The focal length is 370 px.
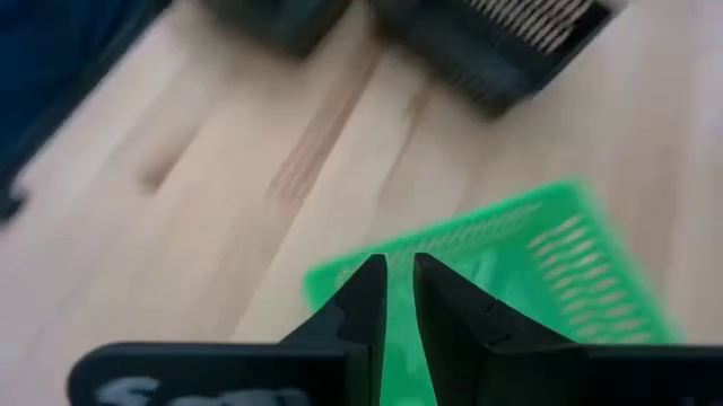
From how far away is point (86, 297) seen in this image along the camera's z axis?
22.9cm

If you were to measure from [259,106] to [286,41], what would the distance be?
0.175 ft

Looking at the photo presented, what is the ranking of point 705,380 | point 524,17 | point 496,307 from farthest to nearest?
point 524,17 → point 496,307 → point 705,380

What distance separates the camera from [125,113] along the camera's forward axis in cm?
28.1

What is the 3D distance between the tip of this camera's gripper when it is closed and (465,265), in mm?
140

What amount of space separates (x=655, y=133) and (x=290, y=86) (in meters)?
0.283

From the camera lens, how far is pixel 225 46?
0.307m

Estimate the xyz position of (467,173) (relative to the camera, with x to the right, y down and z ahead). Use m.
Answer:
(0.074, -0.023, 0.261)

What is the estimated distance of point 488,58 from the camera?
284 mm

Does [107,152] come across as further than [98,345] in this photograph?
Yes

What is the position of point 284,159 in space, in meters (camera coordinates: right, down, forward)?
(-0.059, -0.034, 0.267)

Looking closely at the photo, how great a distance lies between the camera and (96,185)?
0.848 ft

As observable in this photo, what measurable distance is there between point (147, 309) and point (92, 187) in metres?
0.103

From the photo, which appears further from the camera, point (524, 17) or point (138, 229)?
point (524, 17)

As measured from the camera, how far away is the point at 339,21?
31.5 cm

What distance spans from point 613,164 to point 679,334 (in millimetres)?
118

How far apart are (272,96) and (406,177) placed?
0.410 feet

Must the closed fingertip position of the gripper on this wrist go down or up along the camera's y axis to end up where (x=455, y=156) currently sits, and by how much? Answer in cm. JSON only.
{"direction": "up", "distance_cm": 5.5}

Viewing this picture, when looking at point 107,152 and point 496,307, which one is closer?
point 496,307

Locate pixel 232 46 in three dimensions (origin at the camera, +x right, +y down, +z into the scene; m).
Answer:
(-0.112, -0.135, 0.307)

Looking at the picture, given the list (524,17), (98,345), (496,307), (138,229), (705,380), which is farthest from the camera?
(524,17)

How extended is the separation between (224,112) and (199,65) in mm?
54

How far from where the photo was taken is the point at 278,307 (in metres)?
0.227

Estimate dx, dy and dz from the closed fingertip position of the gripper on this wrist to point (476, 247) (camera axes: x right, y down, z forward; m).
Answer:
(0.061, 0.008, 0.125)

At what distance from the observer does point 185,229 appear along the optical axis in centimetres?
24.7

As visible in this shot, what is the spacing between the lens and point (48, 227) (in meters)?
0.246

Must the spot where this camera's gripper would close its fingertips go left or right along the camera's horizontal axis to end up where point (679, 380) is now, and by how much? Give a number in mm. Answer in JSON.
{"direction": "right", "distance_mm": 20}
